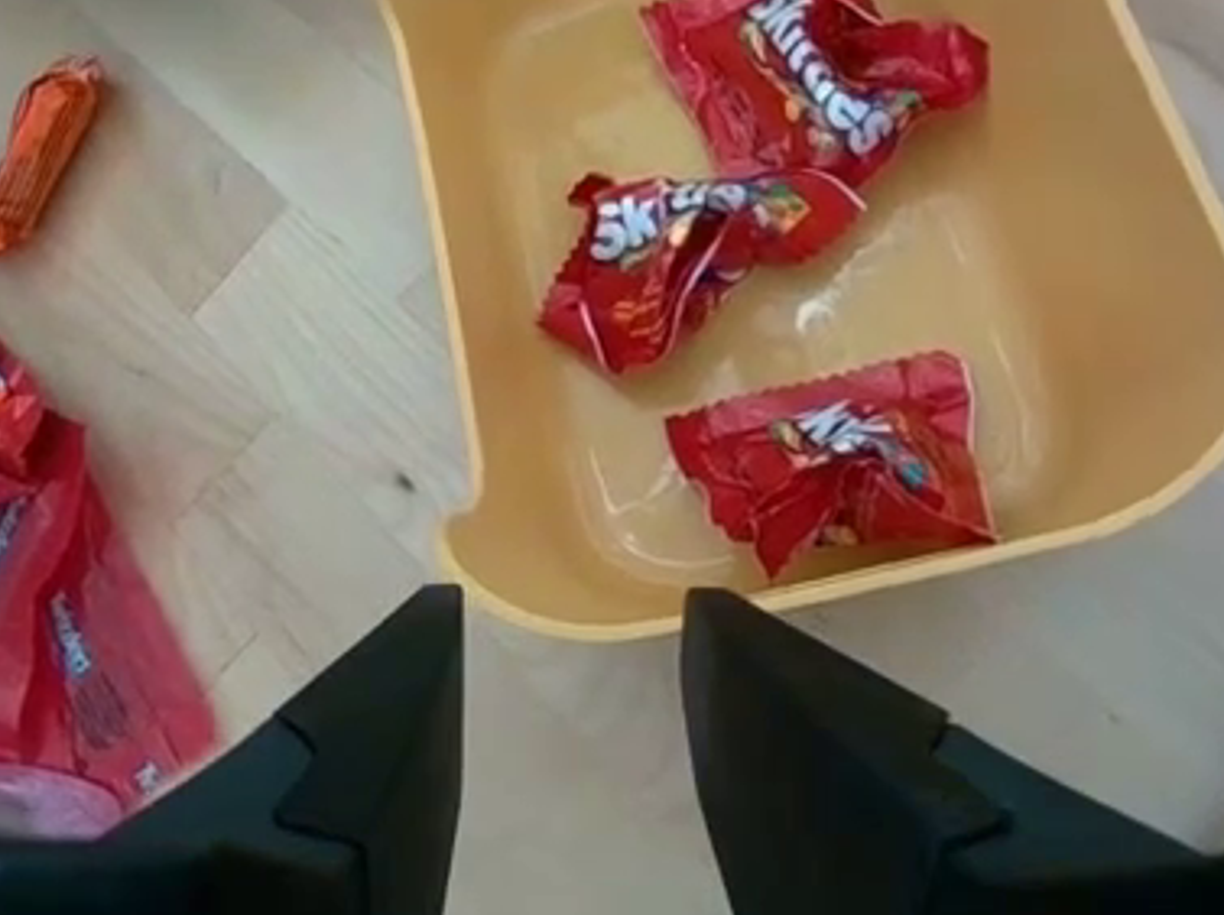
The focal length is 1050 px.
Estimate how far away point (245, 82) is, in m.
0.339
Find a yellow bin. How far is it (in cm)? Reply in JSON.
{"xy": [1040, 254], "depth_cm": 23.5}
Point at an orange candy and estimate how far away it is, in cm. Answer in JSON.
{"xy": [60, 105], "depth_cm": 34.0}
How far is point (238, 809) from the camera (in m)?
0.060
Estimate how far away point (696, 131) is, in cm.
28.2
